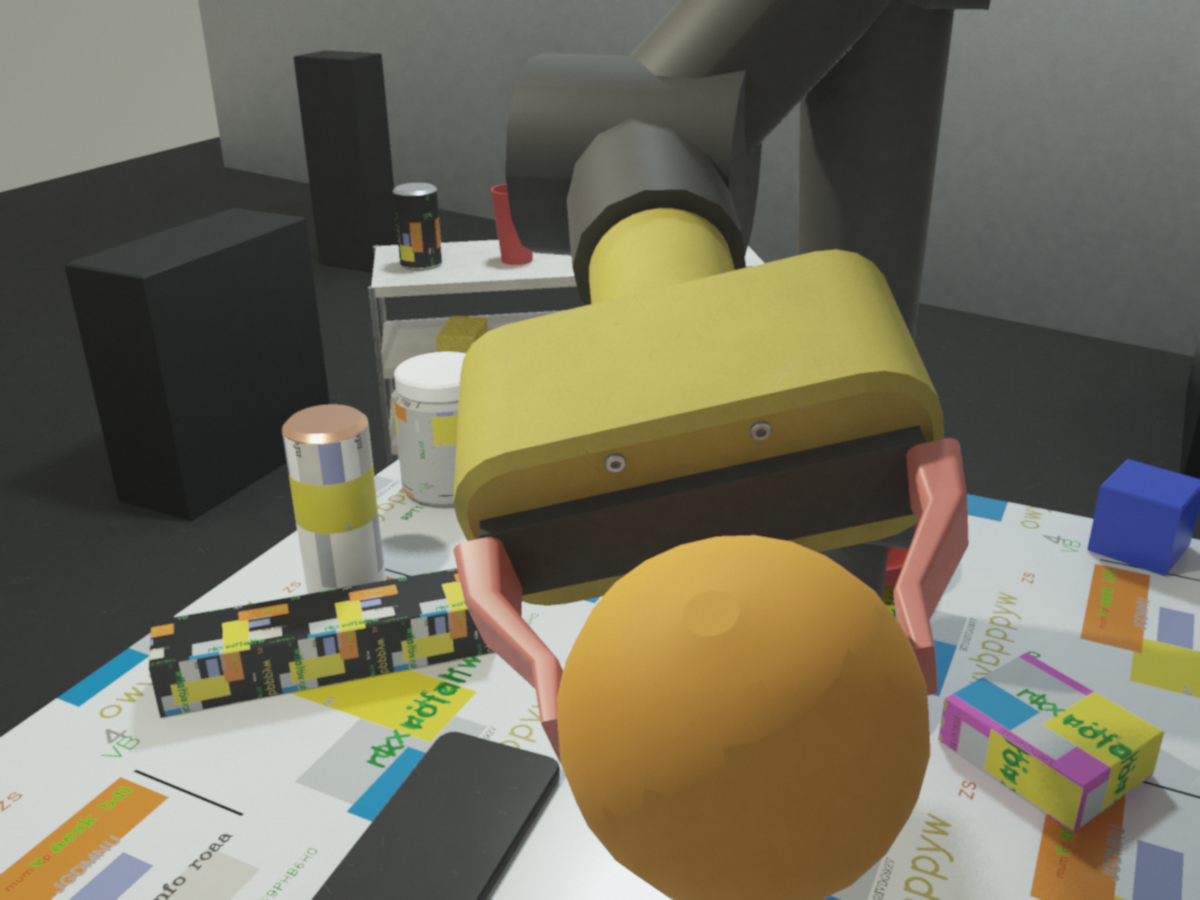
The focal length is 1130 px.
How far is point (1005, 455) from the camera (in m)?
2.639
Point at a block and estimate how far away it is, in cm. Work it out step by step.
Position in the image: (1145, 516)
Edges: (1131, 564), (1158, 468)
Size in pixels = √((1158 − 1131)² + (564 − 468)²) = 100 px
Actual size ≈ 7.2 cm
Depth = focal length × actual size / size in pixels = 1130 × 7.2 / 100 = 81.4 cm
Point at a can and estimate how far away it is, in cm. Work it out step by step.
Position in the image: (334, 497)
Edges: (321, 405), (349, 585)
Size in pixels = √((349 − 321)² + (585 − 405)²) = 182 px
Actual size ≈ 11.8 cm
Depth = focal length × actual size / size in pixels = 1130 × 11.8 / 182 = 73.3 cm
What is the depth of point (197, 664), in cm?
65.5
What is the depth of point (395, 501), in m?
0.896
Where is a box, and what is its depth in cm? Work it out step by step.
Position in the image: (309, 641)
Edges: (308, 594), (326, 685)
Size in pixels = √((326 − 308)² + (685 − 594)²) = 93 px
Actual size ≈ 5.8 cm
Depth = focal length × actual size / size in pixels = 1130 × 5.8 / 93 = 70.5 cm
